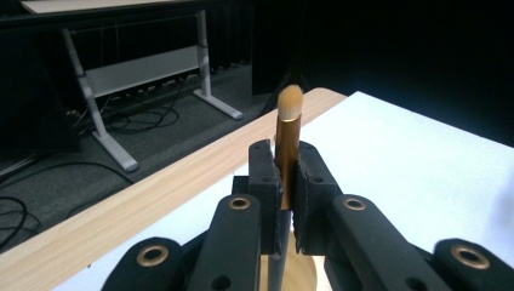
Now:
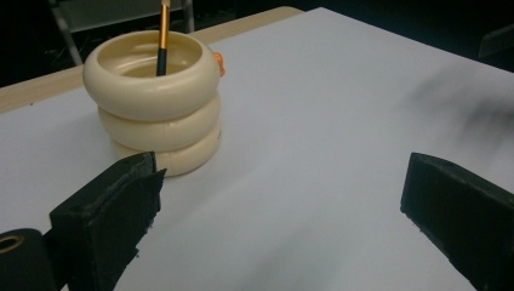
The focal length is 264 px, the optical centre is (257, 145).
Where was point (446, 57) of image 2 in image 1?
[511, 154]
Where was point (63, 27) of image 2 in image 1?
[88, 94]
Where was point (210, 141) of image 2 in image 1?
out of view
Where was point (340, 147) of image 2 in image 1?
out of view
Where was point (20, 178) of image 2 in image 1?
out of view
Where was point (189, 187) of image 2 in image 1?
out of view
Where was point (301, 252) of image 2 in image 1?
out of view
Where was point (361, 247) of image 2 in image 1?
out of view
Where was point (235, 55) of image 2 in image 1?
hidden
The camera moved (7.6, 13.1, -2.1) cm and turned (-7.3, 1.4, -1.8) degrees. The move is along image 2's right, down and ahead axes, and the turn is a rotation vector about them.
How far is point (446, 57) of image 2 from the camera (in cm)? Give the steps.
Same point in image 1: (511, 154)
Lens distortion: small
Without the rotation = (511, 154) rotated by (7.3, -1.4, 1.8) degrees = (499, 128)
Parallax in y = 128 − 57 = 71 px
Pixels from centre = 128 − 145 = -17 px
Depth = (focal length × move down − pixels from centre × move ahead) ÷ parallax = (264 × 13.1 − (-17) × (-2.1)) ÷ 71 = (3458.4 − 35.7) ÷ 71 = 3422.7 ÷ 71 = 48.2 cm
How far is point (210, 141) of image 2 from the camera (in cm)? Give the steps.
Same point in image 1: out of view, so can't triangulate
Estimated depth ≈ 24.5 cm
